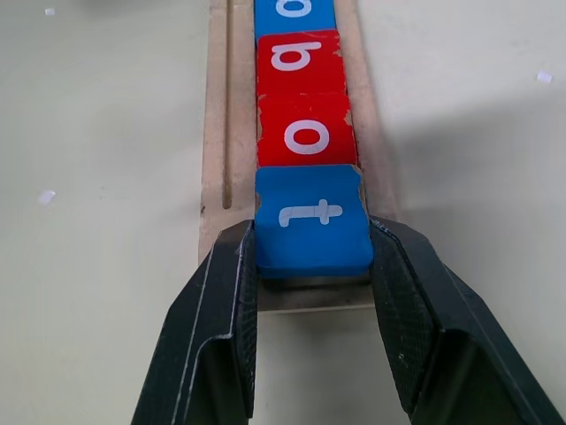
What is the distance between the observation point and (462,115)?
127 mm

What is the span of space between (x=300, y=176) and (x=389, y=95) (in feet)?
0.195

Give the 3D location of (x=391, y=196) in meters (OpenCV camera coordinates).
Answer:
(0.037, -0.005, 0.115)

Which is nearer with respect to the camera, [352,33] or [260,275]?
[260,275]

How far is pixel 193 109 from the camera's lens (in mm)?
137

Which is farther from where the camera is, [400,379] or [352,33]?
[352,33]

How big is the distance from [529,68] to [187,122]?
0.136 m

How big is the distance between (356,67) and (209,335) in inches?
4.62

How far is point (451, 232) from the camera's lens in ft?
0.359

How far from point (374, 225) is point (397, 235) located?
11mm

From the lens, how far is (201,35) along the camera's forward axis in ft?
0.499

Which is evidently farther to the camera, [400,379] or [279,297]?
[279,297]

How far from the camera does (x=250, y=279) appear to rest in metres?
0.079

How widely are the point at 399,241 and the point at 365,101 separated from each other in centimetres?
7.3

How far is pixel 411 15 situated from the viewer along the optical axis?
14.8 cm

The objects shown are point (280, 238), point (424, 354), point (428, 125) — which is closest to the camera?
point (424, 354)

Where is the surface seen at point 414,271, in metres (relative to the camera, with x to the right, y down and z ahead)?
(0.026, 0.011, 0.067)

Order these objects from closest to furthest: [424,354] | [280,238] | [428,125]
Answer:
[424,354]
[280,238]
[428,125]

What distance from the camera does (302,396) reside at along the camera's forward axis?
0.089 meters

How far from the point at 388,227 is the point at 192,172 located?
7.4cm

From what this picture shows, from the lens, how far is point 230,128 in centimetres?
12.8

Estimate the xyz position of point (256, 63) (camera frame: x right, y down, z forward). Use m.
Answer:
(-0.009, -0.057, 0.134)

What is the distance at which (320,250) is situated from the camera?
8.8 centimetres
